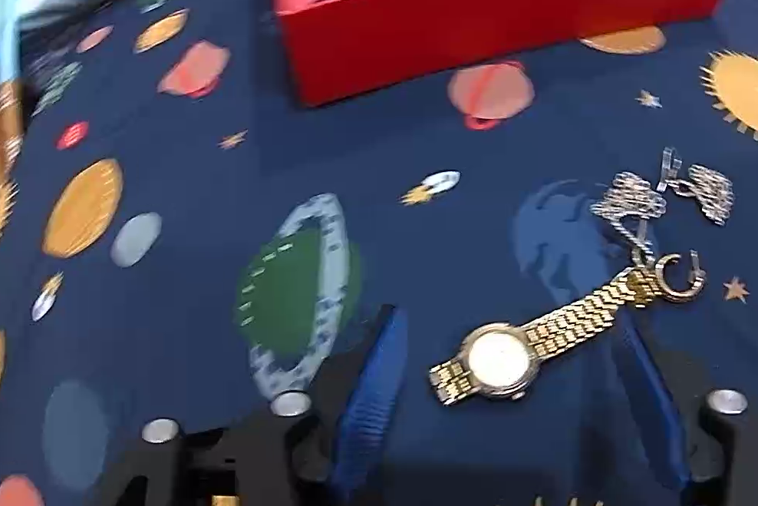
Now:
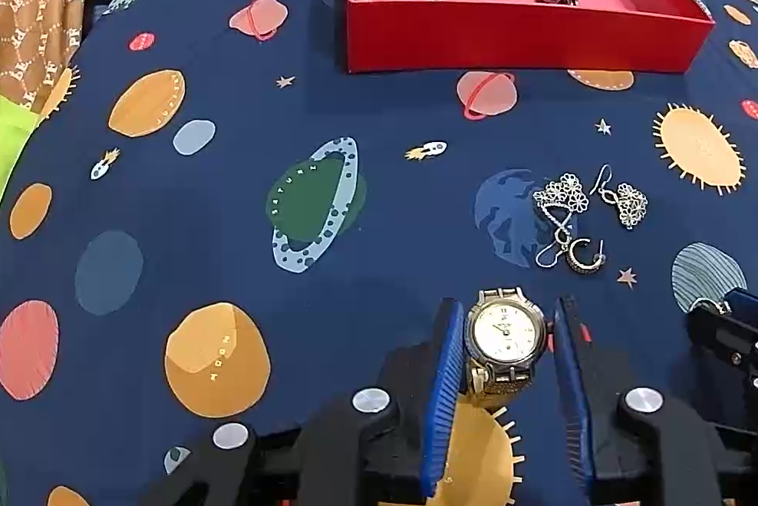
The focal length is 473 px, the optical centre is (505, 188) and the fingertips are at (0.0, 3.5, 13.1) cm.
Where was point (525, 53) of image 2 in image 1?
[525, 30]
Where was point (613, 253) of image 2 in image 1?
[710, 263]
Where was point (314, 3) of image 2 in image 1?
[253, 36]
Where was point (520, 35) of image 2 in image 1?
[512, 9]
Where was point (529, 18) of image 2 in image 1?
out of view
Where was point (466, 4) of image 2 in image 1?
out of view
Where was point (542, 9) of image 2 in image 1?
out of view
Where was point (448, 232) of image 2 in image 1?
[487, 292]
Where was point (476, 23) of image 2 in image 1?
[452, 5]
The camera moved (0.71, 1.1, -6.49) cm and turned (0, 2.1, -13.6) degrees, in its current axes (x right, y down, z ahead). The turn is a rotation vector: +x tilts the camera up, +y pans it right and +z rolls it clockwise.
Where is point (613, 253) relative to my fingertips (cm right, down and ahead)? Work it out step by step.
Same point in image 1: (710, 263)
Lens distortion: too large to triangulate
Estimated depth ≈ 22.4 cm
Right of the camera = (x - centre x) × depth / focal length = (613 - 505) × 22.4 / 473 = 5.1 cm
Down from the camera = (y - centre y) × depth / focal length = (253 - 188) × 22.4 / 473 = 3.1 cm
From the fingertips = (right, down, depth) - fingertips = (5.1, 3.1, 22.4) - (0.0, 3.5, 13.1) = (5.1, -0.4, 9.3) cm
Would closing now pinch that exact spot? no
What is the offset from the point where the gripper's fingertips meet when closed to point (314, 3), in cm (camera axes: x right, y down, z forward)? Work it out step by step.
Same point in image 1: (253, 36)
Lens distortion: large, but it has little effect on this depth
Without the rotation = (253, 36) rotated by (0, -2.1, 13.6) degrees = (275, -25)
Disparity in x = 275 - 314 = -39 px
Pixels from centre = 275 - 505 = -230 px
Depth = (focal length × move right - pixels from centre × move ahead) / disparity = (473 × 0.71 - (-230) × (-6.49)) / (-39) = (335.83 - 1492.7) / (-39) = -1156.87 / (-39) = 29.7 cm
Right of the camera ≈ -13.6 cm
Down from the camera ≈ -13.1 cm
From the fingertips = (right, down, depth) - fingertips = (-13.6, -13.1, 29.7) - (0.0, 3.5, 13.1) = (-13.6, -16.6, 16.6) cm
Would closing now pinch that exact spot? no
